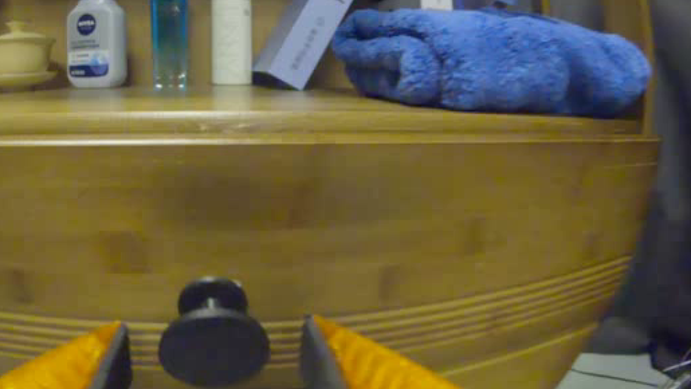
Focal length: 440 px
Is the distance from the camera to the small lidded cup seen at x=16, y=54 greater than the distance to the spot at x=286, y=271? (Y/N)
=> Y.
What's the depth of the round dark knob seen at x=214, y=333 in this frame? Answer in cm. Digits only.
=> 12.7
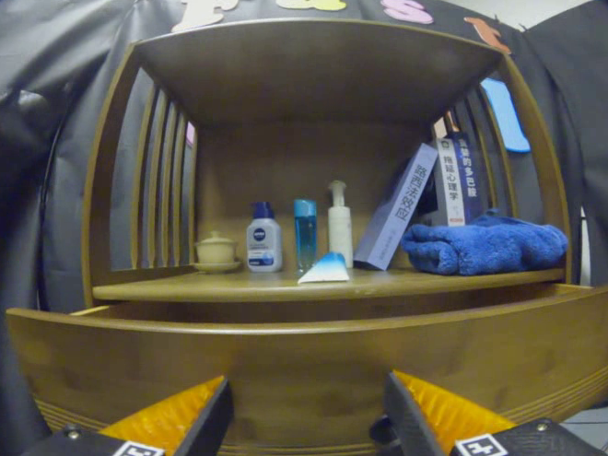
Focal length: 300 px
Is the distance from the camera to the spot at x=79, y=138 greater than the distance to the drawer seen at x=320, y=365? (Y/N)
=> Y.
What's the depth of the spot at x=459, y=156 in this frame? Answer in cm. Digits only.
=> 46.6
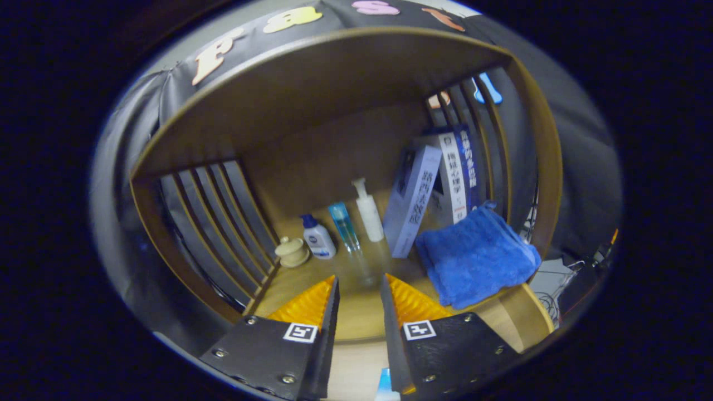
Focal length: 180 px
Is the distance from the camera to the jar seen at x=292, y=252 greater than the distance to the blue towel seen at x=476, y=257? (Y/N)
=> Y.
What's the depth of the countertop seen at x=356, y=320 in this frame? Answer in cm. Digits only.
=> 23.8
